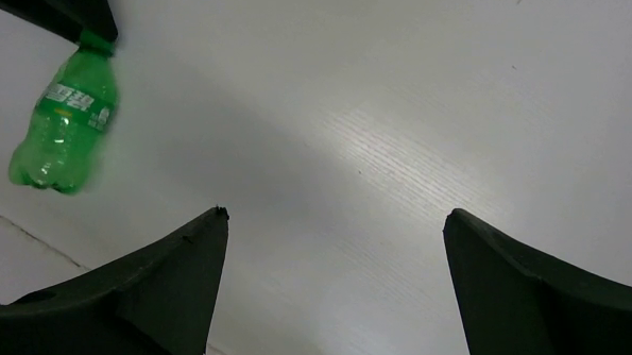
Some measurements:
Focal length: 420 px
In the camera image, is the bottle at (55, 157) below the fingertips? No.
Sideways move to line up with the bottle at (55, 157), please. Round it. Best guess: 25 cm to the left.
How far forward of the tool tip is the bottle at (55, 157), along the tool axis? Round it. 16 cm more.
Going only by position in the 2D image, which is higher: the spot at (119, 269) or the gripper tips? The gripper tips are higher in the 2D image.
